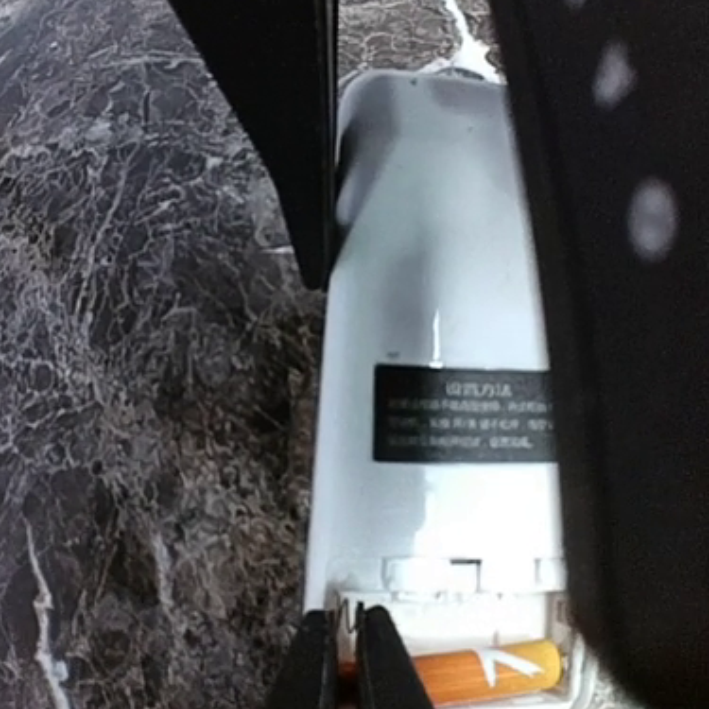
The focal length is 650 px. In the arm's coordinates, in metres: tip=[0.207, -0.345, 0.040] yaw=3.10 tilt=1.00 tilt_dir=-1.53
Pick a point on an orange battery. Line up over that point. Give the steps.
Orange battery: pixel (481, 674)
Going straight down, the gripper lands at: (367, 638)
Offset right in the picture ≈ 0.021 m
Offset up in the picture ≈ -0.008 m
Picture right, in the arm's axes = (cos(yaw), sin(yaw)) = (cos(3.10), sin(3.10)) = (-0.999, 0.042)
Picture up, in the arm's axes = (-sin(yaw), cos(yaw)) = (-0.042, -0.999)
Move = offset right × picture right + offset up × picture up = 0.021 × (-0.999, 0.042) + (-0.008) × (-0.042, -0.999) = (-0.021, 0.009) m
Goal = tip + move = (0.207, -0.345) + (-0.021, 0.009) = (0.186, -0.336) m
Distance to move = √((-0.021)² + 0.009²) = 0.023 m
Lined up already (within 0.02 m)? 0.023 ≥ 0.02, so no
